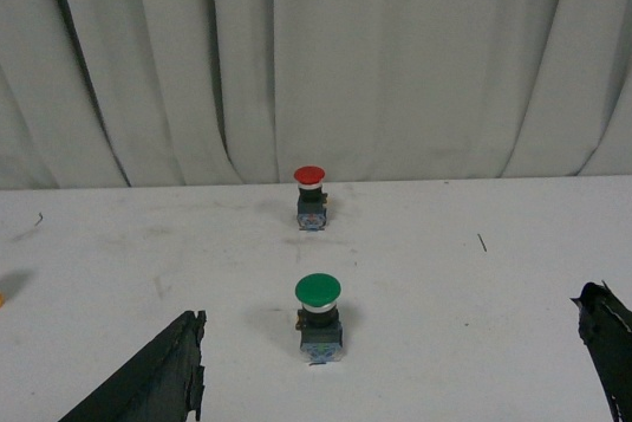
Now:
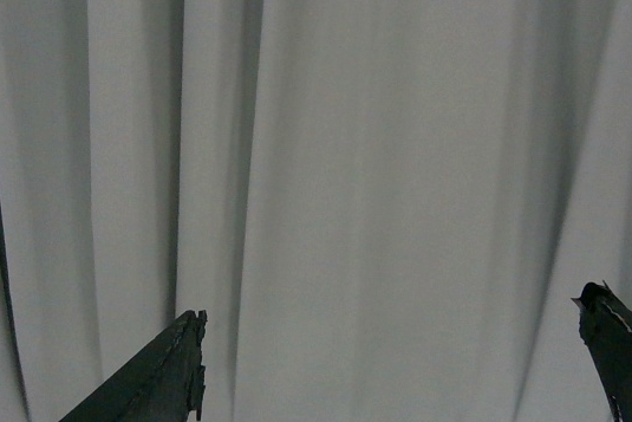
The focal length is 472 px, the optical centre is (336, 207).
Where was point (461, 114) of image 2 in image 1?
out of view
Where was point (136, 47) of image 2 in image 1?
out of view
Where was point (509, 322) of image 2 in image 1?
[517, 50]
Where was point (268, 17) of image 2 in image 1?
out of view
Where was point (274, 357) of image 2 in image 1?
[307, 89]
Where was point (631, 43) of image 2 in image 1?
out of view
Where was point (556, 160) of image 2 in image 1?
out of view
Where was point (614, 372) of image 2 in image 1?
on the gripper
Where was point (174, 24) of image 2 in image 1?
out of view
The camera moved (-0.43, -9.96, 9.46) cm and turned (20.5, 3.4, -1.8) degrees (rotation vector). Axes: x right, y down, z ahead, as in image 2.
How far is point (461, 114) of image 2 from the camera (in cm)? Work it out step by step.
In image 1: out of view, so can't triangulate
Depth by eye ≈ 46.3 cm
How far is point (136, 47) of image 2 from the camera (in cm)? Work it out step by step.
In image 1: out of view, so can't triangulate
Depth by eye ≈ 42.3 cm
